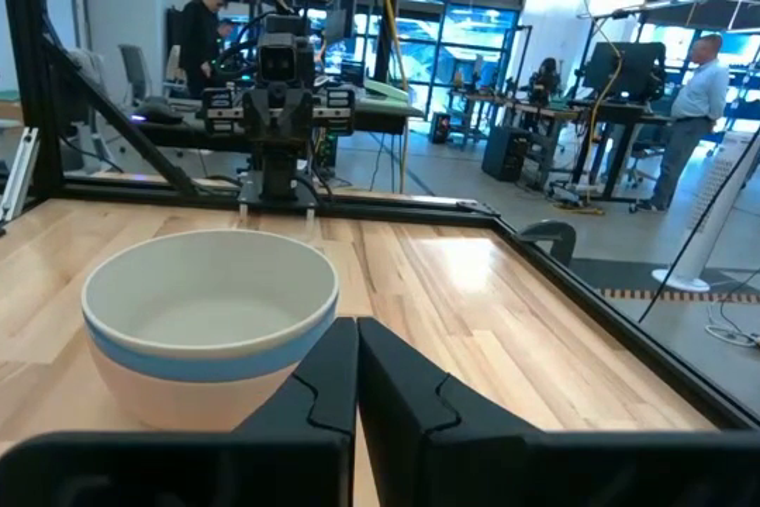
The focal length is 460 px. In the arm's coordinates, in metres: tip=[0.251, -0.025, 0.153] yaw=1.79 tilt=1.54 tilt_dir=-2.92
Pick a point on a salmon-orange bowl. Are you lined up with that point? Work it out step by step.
Salmon-orange bowl: pixel (210, 302)
Where the gripper would land if lowered straight down: below the picture
Error right in the picture: about -0.091 m
Error up in the picture: about 0.251 m
Picture right, in the arm's axes = (cos(yaw), sin(yaw)) = (cos(1.79), sin(1.79)) = (-0.217, 0.976)
Picture up, in the arm's axes = (-sin(yaw), cos(yaw)) = (-0.976, -0.217)
Move = error right * picture right + error up * picture up = -0.091 * (-0.217, 0.976) + 0.251 * (-0.976, -0.217) = (-0.225, -0.143) m
Goal = tip + move = (0.251, -0.025) + (-0.225, -0.143) = (0.026, -0.168) m
Length of the move = sqrt((-0.225)^2 + (-0.143)^2) = 0.267 m
Lined up (within 0.02 m)? 0.267 >= 0.02, so no
